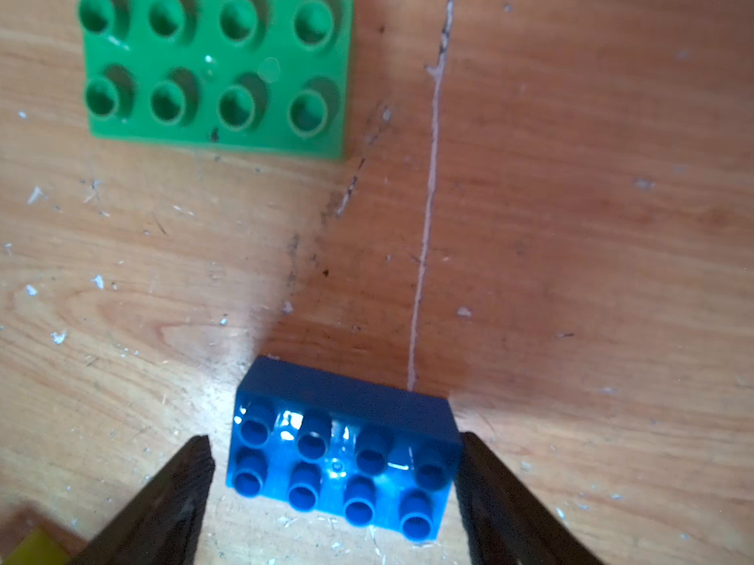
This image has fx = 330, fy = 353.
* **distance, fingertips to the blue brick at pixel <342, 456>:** 0.4cm
